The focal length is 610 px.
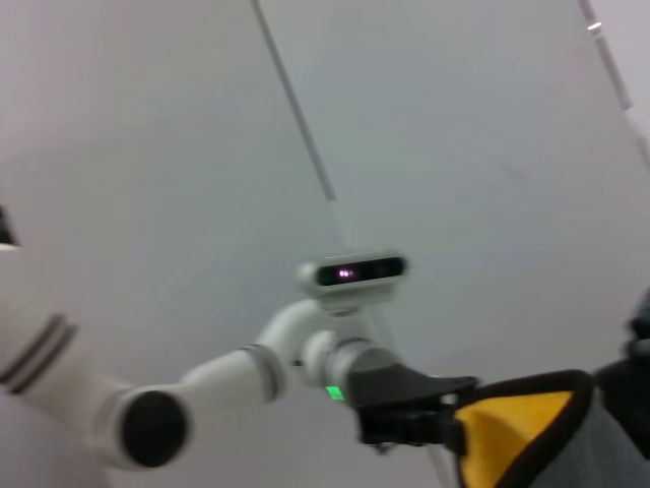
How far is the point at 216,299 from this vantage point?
0.765 m

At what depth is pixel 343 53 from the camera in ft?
2.607

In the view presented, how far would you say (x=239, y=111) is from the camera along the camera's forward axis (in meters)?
0.779

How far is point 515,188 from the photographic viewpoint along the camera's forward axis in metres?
0.798

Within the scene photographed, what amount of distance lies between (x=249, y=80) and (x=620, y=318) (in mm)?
560

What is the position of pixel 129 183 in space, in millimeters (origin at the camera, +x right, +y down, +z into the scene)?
(-250, -77, 763)

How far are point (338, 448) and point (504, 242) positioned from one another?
335 mm

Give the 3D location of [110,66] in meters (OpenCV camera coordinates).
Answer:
(-0.274, -0.221, 0.767)

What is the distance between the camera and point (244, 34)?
0.784m

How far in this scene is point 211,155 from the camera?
2.538ft

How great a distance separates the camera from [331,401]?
772 mm

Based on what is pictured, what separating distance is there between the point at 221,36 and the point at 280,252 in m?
0.283

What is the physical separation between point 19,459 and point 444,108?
660 mm

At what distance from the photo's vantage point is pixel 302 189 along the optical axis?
0.782 meters
